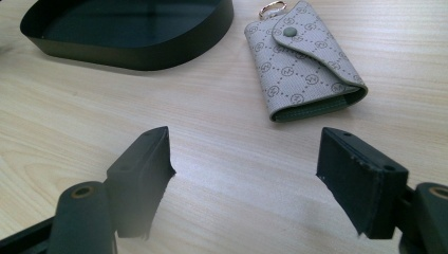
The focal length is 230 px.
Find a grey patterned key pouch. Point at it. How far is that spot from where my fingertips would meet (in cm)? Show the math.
Where the fingertips would meet: at (241, 140), depth: about 11.2 cm
Grey patterned key pouch: at (313, 85), depth: about 15.5 cm
Ahead = object depth - fingertip depth = 15.5 - 11.2 = 4.3 cm
Right of the fingertips: about 5.2 cm
Down from the fingertips: about -3.5 cm
Distance = sqrt(ahead^2 + right^2 + down^2) = sqrt(4.3^2 + 5.2^2 + (-3.5)^2) = 7.6 cm
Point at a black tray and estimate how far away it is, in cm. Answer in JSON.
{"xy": [135, 34], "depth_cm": 27.4}
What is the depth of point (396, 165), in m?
0.065
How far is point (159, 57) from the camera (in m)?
0.218
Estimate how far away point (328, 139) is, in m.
0.089
